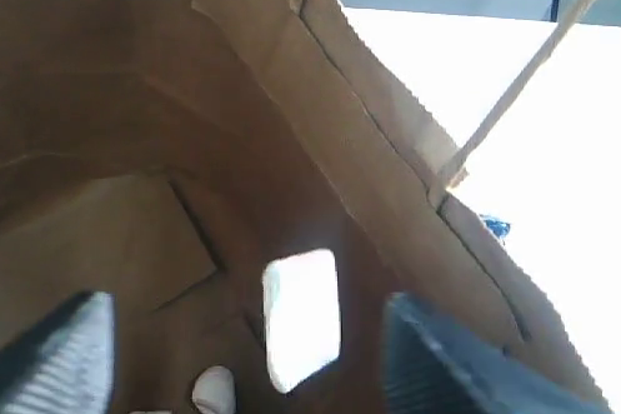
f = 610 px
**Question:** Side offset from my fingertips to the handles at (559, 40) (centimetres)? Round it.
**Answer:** right: 6 centimetres

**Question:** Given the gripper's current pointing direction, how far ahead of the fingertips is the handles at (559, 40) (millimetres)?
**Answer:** 19 millimetres

